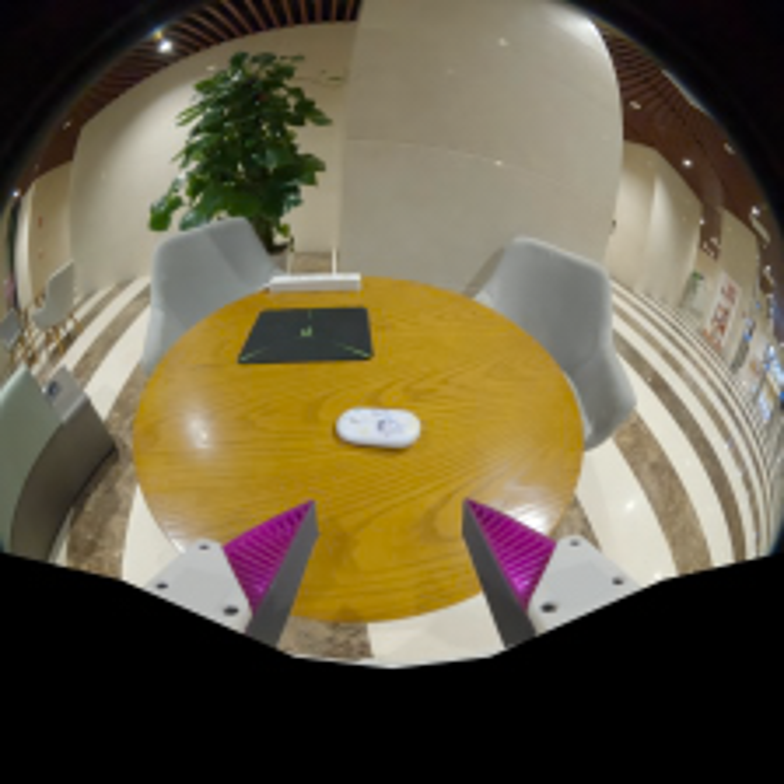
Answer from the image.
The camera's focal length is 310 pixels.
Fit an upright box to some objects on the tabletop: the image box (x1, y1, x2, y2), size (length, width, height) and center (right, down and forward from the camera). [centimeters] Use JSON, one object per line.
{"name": "white oval device", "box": [336, 406, 420, 448], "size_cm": [10.4, 5.1, 2.5], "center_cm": [-1.8, 4.9, 39.9]}

